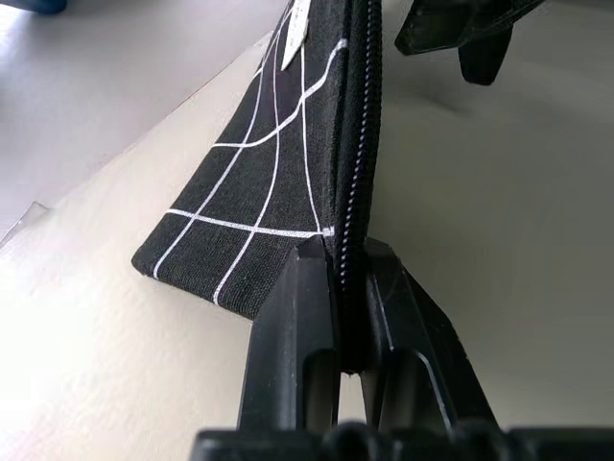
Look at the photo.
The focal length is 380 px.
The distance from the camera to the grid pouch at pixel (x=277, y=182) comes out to 14 cm.
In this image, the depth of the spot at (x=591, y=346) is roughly 11 cm.
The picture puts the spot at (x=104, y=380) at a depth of 14 cm.
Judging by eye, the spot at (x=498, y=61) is 14 cm from the camera.
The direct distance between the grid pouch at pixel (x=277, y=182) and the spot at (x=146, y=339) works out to 8 cm.
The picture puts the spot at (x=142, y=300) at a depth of 15 cm.
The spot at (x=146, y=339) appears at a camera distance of 14 cm.
